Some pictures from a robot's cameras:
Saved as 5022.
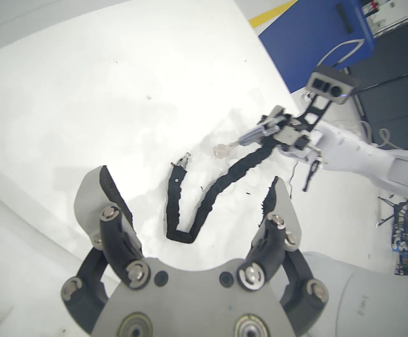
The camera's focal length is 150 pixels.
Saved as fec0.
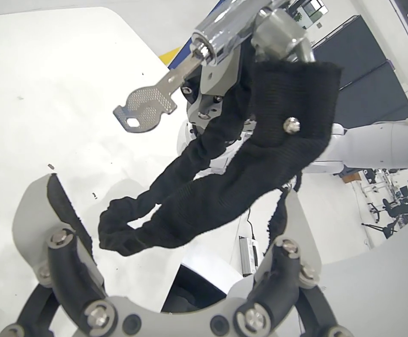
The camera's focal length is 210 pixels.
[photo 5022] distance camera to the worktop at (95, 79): 0.244 m.
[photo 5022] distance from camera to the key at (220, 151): 0.357 m.
